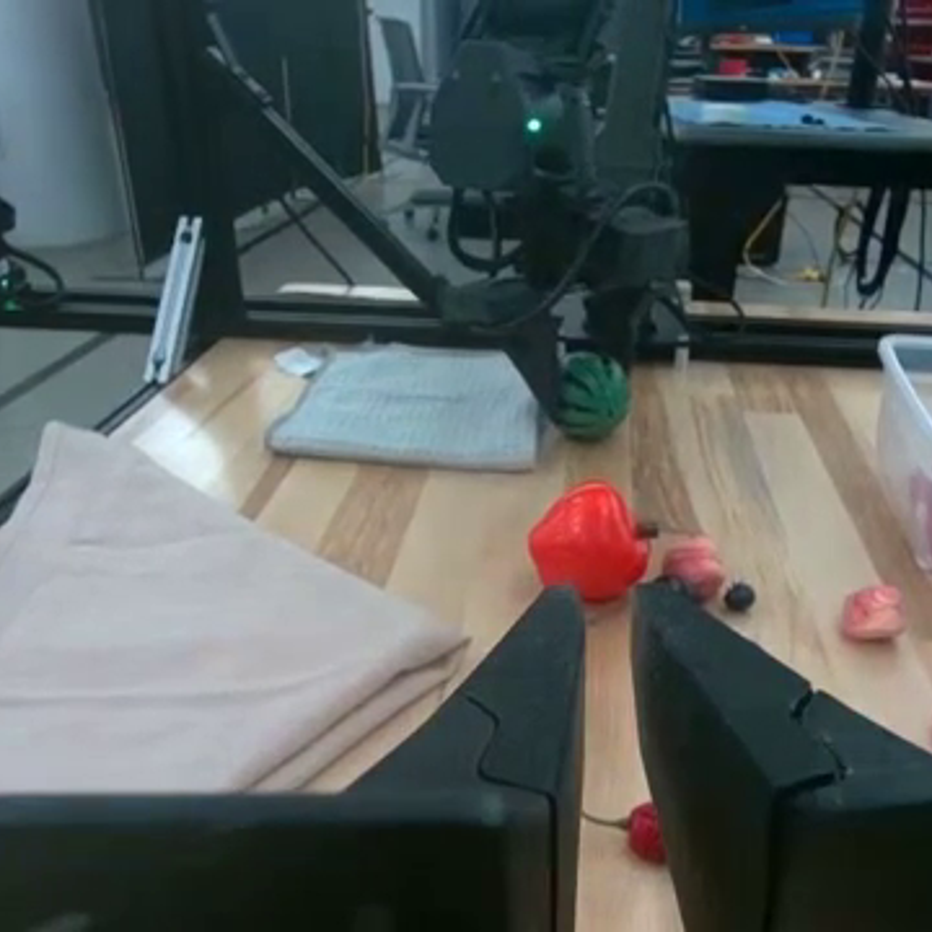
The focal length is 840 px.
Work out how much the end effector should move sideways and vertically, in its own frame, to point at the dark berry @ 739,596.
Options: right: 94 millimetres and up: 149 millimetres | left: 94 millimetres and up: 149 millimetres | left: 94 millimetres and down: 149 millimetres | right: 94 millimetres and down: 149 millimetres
right: 94 millimetres and down: 149 millimetres
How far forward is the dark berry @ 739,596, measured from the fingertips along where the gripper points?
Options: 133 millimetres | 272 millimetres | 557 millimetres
272 millimetres
